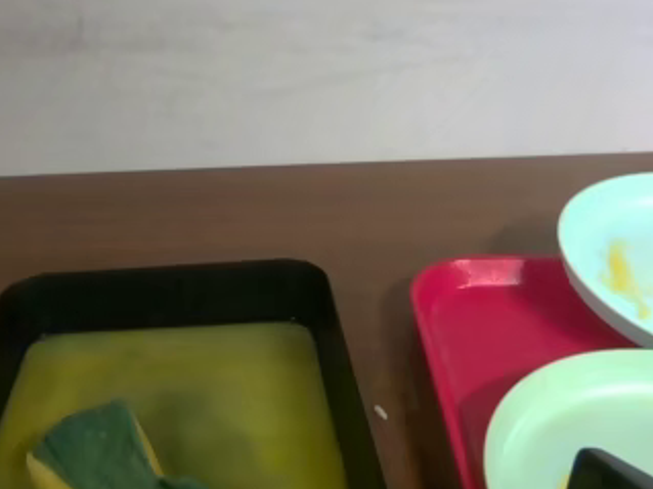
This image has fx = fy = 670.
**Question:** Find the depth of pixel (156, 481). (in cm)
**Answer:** 26.6

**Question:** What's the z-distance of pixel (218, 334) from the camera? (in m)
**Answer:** 0.392

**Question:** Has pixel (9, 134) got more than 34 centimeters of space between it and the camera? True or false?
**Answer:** true

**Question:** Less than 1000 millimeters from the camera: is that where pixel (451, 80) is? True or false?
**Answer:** true

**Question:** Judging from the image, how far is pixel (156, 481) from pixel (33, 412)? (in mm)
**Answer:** 104

